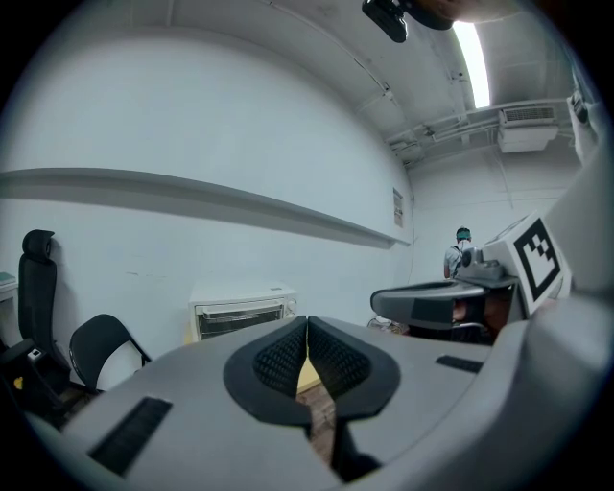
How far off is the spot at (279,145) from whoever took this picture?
0.847 m
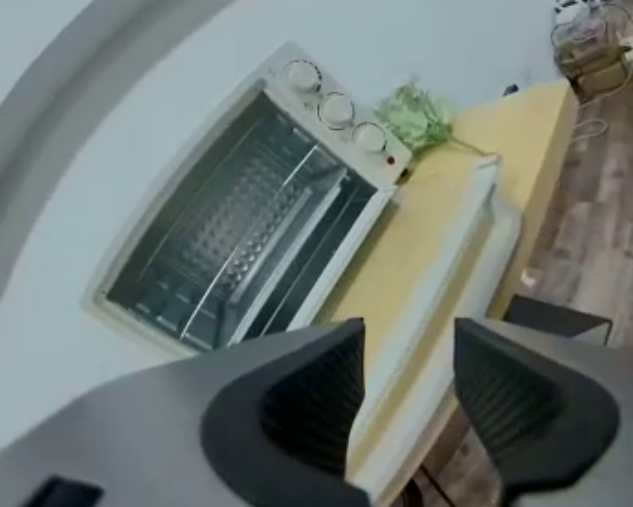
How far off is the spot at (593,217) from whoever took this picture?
0.656 m
